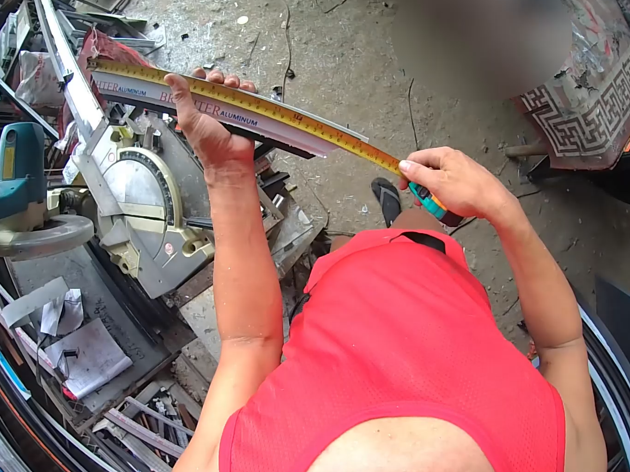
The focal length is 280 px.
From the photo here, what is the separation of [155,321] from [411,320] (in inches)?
27.51

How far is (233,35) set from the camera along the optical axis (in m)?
1.229

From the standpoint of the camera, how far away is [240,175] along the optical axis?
0.319 meters

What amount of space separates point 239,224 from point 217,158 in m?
0.082

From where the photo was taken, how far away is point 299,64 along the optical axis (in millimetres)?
1226

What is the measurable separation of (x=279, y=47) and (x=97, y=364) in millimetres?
1549

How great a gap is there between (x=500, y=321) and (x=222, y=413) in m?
1.678

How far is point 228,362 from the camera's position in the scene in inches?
11.40

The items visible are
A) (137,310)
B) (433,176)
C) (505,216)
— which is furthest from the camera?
(137,310)

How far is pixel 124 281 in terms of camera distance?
2.140ft

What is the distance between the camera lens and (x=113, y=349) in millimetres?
551

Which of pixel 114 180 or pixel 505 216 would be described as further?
pixel 114 180

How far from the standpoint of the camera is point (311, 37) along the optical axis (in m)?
1.182

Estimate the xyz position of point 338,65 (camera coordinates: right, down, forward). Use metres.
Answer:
(0.138, -0.831, 1.196)

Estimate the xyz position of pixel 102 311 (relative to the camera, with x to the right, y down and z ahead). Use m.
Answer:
(-0.596, 0.216, 0.613)

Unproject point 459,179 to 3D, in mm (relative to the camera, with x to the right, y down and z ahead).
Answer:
(152, -59, 263)

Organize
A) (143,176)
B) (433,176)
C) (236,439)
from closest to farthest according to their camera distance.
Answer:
(236,439)
(433,176)
(143,176)

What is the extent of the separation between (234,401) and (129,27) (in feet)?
7.663

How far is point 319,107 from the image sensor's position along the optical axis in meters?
1.265

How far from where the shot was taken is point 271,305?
346 mm

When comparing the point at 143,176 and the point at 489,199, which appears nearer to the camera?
the point at 489,199

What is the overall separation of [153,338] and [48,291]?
0.333 meters

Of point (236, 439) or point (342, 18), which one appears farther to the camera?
point (342, 18)
